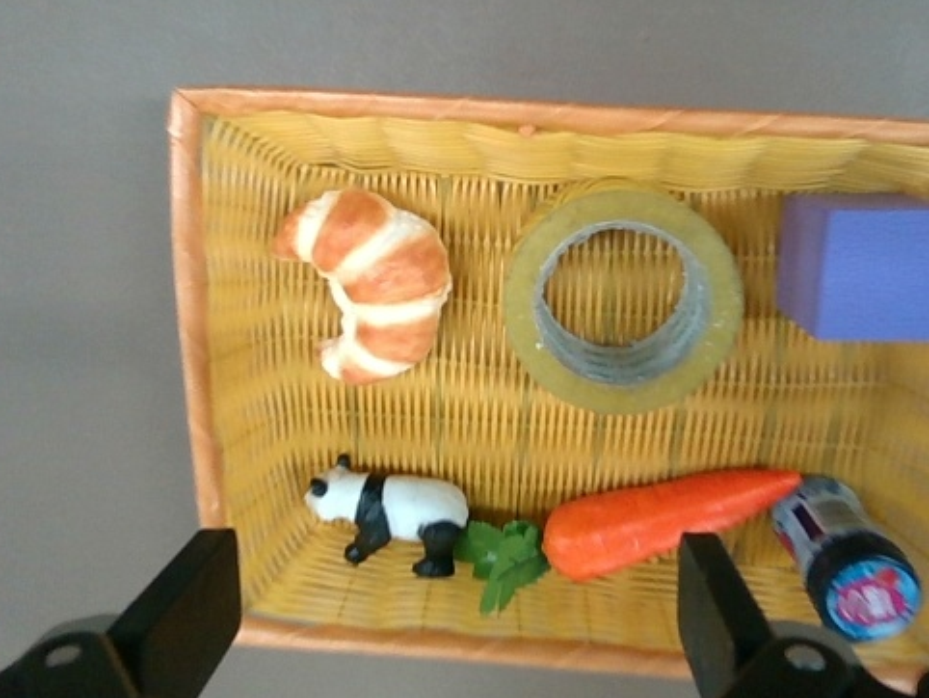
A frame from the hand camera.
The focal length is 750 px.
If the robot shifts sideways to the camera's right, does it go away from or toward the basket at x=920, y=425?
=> toward
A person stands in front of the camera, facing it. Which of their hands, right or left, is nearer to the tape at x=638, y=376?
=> left
